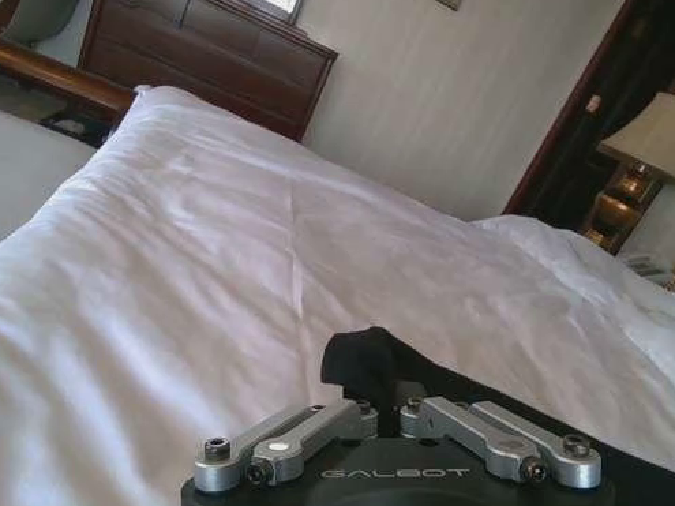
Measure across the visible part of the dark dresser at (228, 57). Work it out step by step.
Physical size ≈ 113.4 cm
Opposite edges: (93, 6), (321, 92)
Apparent size = √((321 − 93)² + (92 − 6)²) = 244 px
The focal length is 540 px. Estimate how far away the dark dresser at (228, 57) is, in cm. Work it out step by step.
Depth = focal length × physical size / apparent size = 540 × 113.4 / 244 = 251.0 cm
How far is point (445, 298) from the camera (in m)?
0.864
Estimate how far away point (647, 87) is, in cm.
329.9
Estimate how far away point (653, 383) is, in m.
0.949
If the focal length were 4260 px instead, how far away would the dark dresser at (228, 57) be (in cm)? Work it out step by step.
Depth = focal length × physical size / apparent size = 4260 × 113.4 / 244 = 1979.9 cm
